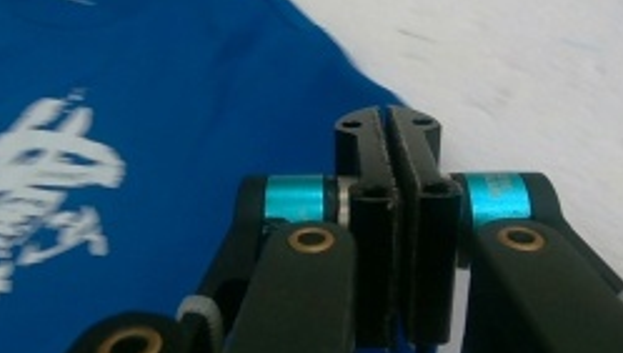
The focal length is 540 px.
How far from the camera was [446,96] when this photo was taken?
0.175m

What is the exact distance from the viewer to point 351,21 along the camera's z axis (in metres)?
0.203

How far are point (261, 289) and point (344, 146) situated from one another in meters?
0.051

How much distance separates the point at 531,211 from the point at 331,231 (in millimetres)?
35

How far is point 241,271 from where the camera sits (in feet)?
0.258

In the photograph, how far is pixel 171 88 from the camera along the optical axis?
0.199 meters

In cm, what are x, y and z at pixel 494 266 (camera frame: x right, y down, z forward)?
(2.3, 1.1, 6.8)

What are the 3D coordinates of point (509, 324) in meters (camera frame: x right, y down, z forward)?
(0.023, 0.017, 0.063)

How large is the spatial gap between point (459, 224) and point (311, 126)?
0.319ft

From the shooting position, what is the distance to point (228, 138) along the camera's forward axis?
18.1 cm

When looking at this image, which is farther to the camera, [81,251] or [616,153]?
[81,251]

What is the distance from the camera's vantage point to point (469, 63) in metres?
0.179

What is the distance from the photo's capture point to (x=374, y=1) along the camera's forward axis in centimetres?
20.5

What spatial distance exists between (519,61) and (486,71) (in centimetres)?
1.1

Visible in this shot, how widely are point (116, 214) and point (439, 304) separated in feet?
0.401

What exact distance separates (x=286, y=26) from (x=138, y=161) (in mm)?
72

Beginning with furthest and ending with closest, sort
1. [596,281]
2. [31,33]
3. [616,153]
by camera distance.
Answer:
[31,33] → [616,153] → [596,281]

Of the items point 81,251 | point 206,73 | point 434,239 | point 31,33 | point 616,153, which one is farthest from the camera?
point 31,33

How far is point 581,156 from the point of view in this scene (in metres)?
0.153

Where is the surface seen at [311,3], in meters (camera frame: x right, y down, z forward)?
(0.000, -0.069, 0.214)

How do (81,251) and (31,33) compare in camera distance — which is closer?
(81,251)

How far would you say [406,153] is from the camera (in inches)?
3.84

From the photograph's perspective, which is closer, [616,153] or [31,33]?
[616,153]
